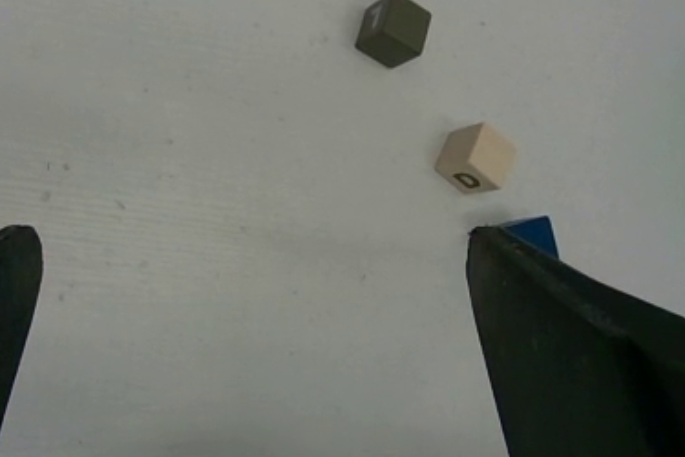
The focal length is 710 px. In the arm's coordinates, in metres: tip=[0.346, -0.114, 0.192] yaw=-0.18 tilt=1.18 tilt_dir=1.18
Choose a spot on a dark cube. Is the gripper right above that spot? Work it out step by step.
Dark cube: pixel (393, 30)
Where the gripper would land: (61, 326)
Offset right in the image: about 0.162 m
Offset up in the image: about 0.165 m
Image right, in the arm's axes = (cos(yaw), sin(yaw)) = (cos(-0.18), sin(-0.18)) = (0.984, -0.179)
Image up, in the arm's axes = (-sin(yaw), cos(yaw)) = (0.179, 0.984)
Move = offset right * image right + offset up * image up = 0.162 * (0.984, -0.179) + 0.165 * (0.179, 0.984) = (0.189, 0.133) m
Goal = tip + move = (0.346, -0.114) + (0.189, 0.133) = (0.535, 0.019) m
Length of the move = sqrt(0.189^2 + 0.133^2) = 0.231 m
Lined up (within 0.02 m)? 0.231 >= 0.02, so no
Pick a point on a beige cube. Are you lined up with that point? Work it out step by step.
Beige cube: pixel (475, 161)
Where the gripper would land: (61, 326)
Offset right in the image: about 0.221 m
Offset up in the image: about 0.096 m
Image right, in the arm's axes = (cos(yaw), sin(yaw)) = (cos(-0.18), sin(-0.18)) = (0.984, -0.179)
Image up, in the arm's axes = (-sin(yaw), cos(yaw)) = (0.179, 0.984)
Move = offset right * image right + offset up * image up = 0.221 * (0.984, -0.179) + 0.096 * (0.179, 0.984) = (0.235, 0.055) m
Goal = tip + move = (0.346, -0.114) + (0.235, 0.055) = (0.581, -0.059) m
Length of the move = sqrt(0.235^2 + 0.055^2) = 0.241 m
Lined up (within 0.02 m)? 0.241 >= 0.02, so no
